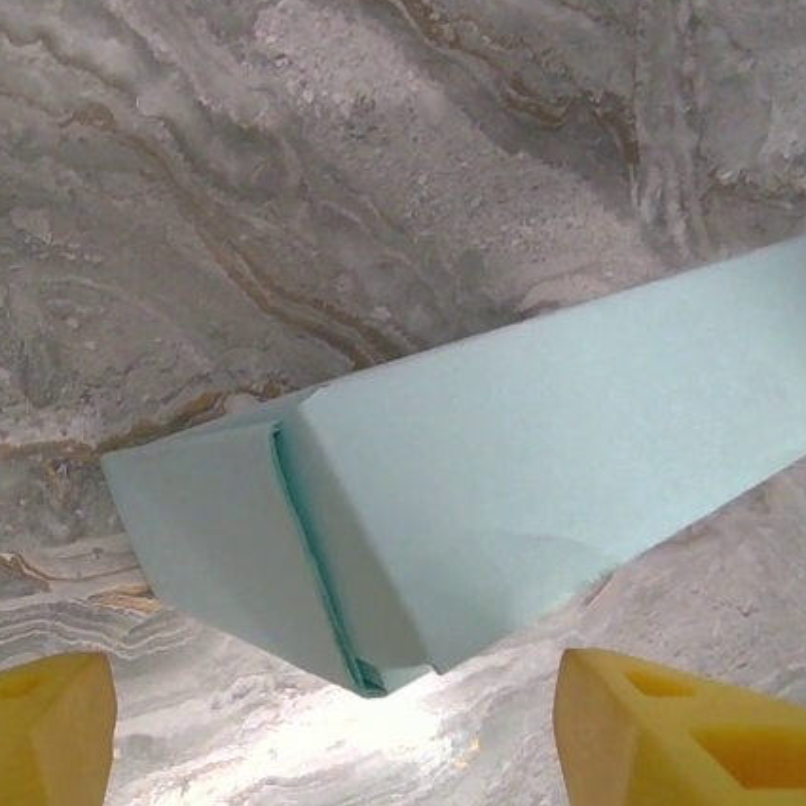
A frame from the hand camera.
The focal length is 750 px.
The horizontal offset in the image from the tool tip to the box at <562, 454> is 3.4 cm to the right.
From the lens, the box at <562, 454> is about 10.9 cm away.
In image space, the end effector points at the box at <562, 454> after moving up.
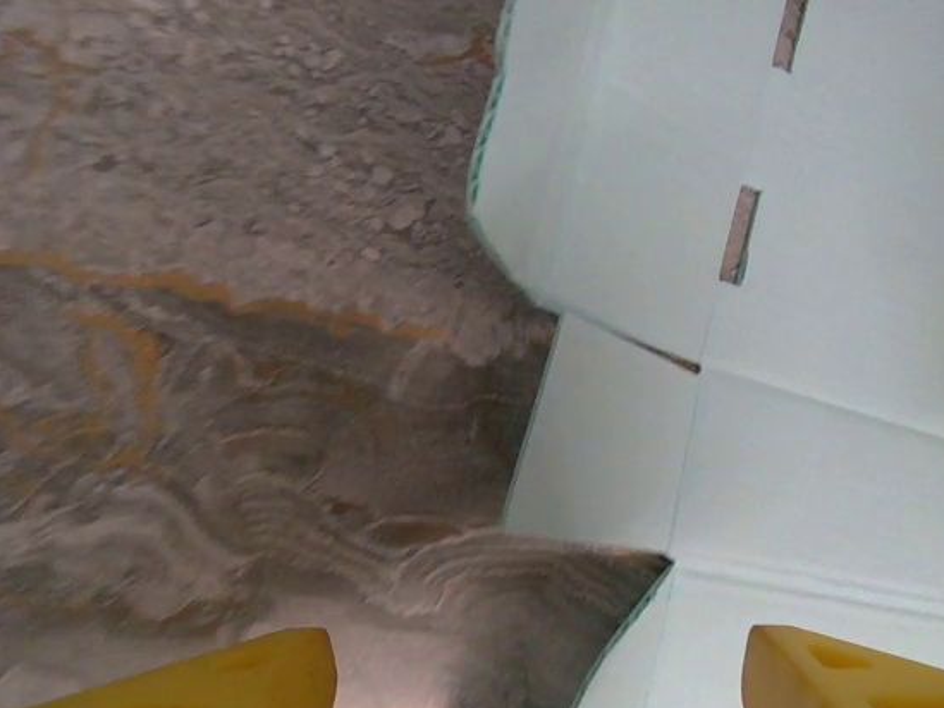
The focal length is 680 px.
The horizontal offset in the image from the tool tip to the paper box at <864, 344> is 7.3 cm to the right.
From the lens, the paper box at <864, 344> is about 15.1 cm away.
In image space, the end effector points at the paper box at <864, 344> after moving up.
